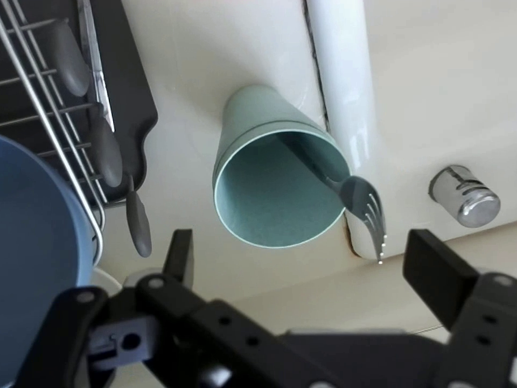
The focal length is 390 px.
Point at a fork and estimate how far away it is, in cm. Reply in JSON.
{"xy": [357, 196], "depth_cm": 24.0}
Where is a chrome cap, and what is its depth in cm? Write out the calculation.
Pixel: (465, 199)
Endpoints: (438, 173), (491, 221)
Apparent size = sqrt((491 - 438)**2 + (221 - 173)**2) = 72 px
Real size ~ 6.7 cm
Distance = focal length * real size / apparent size = 390 * 6.7 / 72 = 36.3 cm
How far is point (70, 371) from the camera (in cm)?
8.2
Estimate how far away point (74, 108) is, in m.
0.304
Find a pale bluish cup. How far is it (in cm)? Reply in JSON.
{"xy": [280, 199], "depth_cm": 30.2}
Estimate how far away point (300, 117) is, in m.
0.254
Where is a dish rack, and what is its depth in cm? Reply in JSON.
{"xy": [32, 97], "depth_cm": 22.9}
